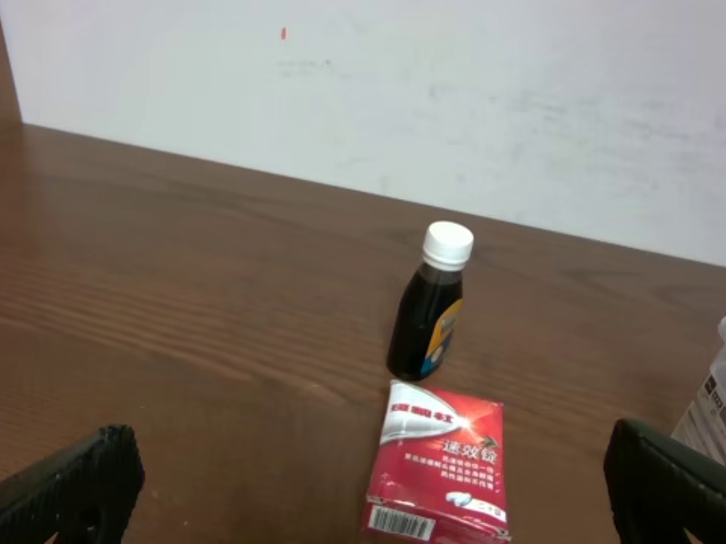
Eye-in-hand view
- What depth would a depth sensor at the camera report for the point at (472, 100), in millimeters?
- 532 mm
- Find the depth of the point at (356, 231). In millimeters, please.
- 529 mm
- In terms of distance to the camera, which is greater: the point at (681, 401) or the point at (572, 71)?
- The point at (572, 71)
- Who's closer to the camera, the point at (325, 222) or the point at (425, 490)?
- The point at (425, 490)
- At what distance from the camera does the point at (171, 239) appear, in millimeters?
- 464 mm
